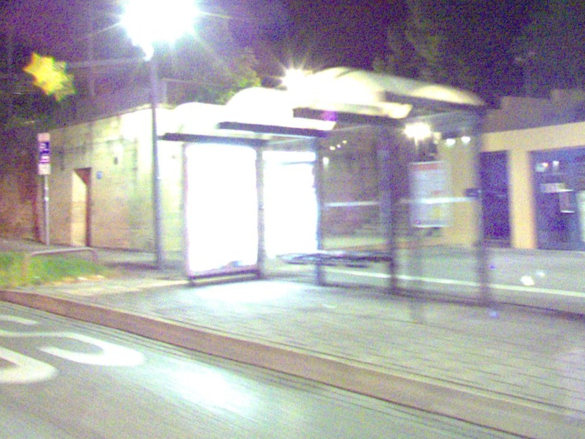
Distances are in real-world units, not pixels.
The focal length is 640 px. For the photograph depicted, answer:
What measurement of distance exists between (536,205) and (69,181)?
13074 mm

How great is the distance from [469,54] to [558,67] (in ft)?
18.4

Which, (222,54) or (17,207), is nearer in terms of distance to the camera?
(17,207)

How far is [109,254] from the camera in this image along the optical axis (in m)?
16.9

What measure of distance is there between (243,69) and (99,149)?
1220cm

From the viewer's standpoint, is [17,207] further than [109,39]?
No

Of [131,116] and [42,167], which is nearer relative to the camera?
[131,116]

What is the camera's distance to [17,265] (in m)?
12.3

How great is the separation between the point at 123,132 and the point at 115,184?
4.44ft

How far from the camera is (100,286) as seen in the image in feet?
34.8

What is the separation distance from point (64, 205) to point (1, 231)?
4571 mm

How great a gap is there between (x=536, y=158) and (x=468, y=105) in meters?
7.19

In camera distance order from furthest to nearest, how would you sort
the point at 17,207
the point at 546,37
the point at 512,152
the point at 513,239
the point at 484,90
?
the point at 484,90 → the point at 17,207 → the point at 546,37 → the point at 512,152 → the point at 513,239

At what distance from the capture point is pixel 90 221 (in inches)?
735

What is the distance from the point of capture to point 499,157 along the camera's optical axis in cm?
1657

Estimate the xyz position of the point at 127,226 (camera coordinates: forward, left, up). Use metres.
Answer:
(17.19, 4.13, -0.16)

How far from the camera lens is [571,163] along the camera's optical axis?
15.0 m

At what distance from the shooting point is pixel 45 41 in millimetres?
52331

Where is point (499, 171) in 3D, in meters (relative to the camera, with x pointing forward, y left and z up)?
(16.64, -5.56, 1.24)

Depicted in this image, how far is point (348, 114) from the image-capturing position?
826 cm

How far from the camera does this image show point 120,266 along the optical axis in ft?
45.6

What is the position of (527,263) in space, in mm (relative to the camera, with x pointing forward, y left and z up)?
(11593, -4370, -805)

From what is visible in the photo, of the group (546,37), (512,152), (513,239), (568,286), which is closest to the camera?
(568,286)
